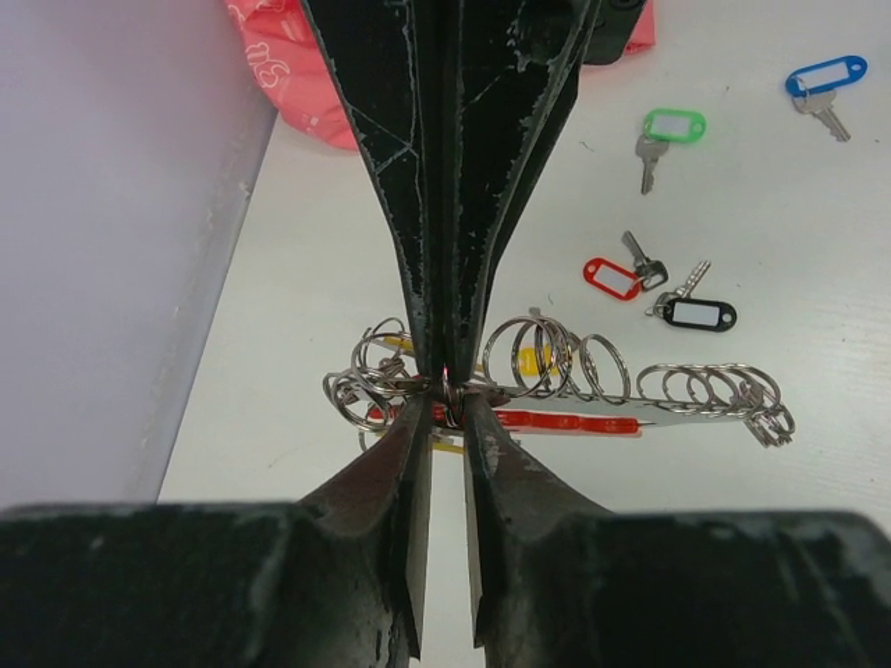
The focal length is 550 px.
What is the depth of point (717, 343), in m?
0.380
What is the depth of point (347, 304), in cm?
53.8
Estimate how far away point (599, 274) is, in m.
0.427
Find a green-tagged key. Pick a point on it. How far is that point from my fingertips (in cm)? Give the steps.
Where the fingertips would meet: at (445, 403), depth ≈ 14.9 cm
Green-tagged key: at (682, 125), depth ≈ 41.4 cm
Ahead = object depth - fingertip depth = 41.4 - 14.9 = 26.5 cm
Right of the fingertips ≈ 17.8 cm
Down from the fingertips ≈ -17.8 cm
Distance = √(ahead² + right² + down²) = √(26.5² + 17.8² + (-17.8)²) = 36.6 cm
